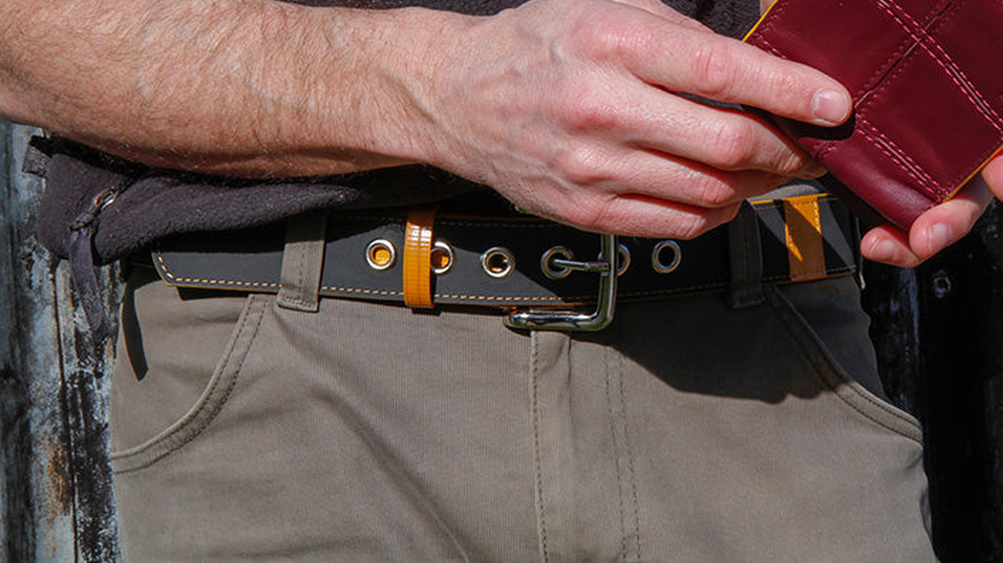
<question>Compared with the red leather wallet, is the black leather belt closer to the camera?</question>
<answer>no</answer>
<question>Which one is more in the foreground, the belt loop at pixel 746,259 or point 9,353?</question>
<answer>the belt loop at pixel 746,259</answer>
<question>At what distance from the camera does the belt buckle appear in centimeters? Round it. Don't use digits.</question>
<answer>sixty-nine centimetres</answer>
